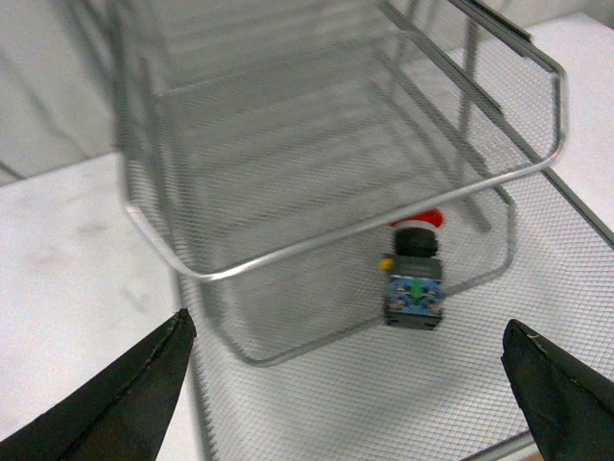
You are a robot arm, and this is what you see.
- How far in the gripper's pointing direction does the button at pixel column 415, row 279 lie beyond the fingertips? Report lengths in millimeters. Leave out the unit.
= 143
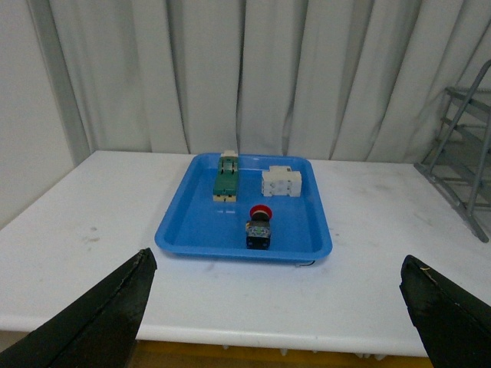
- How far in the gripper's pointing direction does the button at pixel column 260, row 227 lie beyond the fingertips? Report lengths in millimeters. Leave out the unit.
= 308
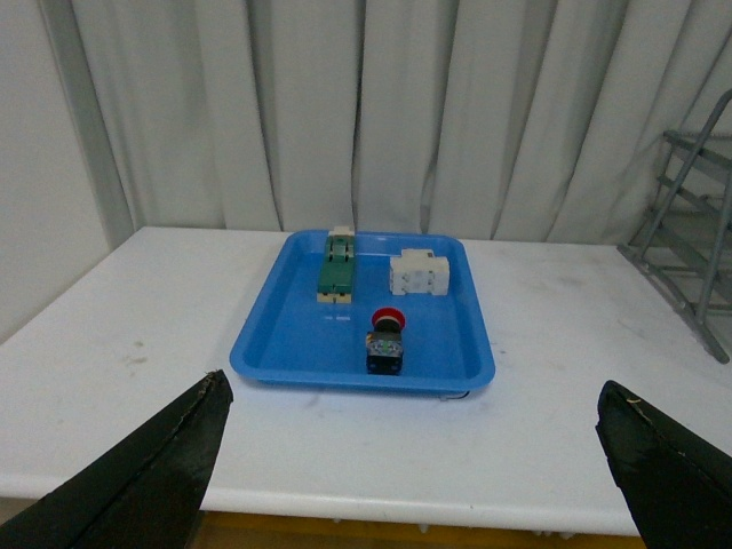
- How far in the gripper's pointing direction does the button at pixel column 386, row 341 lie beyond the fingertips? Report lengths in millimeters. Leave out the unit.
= 305
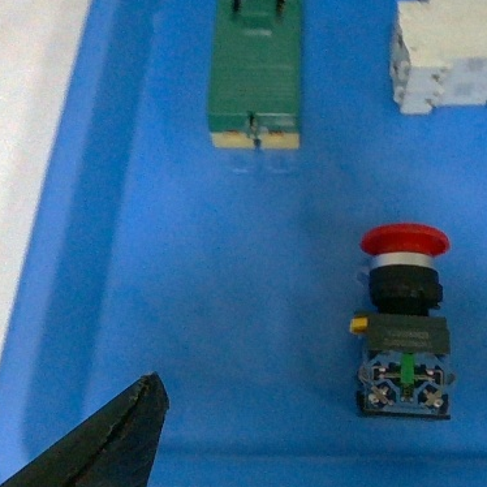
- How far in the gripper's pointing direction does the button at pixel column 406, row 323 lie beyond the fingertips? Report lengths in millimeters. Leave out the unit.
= 88
